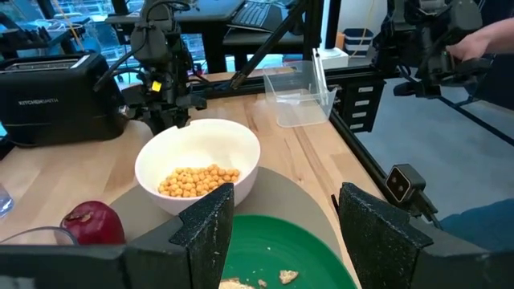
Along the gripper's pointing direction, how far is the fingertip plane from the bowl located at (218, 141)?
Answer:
About 34.0 centimetres, forward only.
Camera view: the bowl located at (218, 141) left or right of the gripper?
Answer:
Left, that's it.
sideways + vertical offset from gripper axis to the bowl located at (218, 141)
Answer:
The gripper should go 8.3 centimetres to the left and 9.3 centimetres down.
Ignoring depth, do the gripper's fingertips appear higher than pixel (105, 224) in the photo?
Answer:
Yes.
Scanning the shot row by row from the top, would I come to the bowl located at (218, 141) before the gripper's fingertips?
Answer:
Yes.
